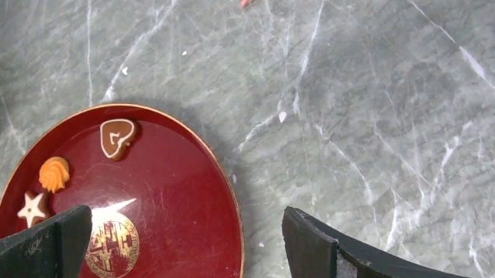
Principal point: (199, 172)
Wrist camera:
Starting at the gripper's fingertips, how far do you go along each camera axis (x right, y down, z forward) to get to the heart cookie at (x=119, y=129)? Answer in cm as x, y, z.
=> -8.2, -6.6, 21.8
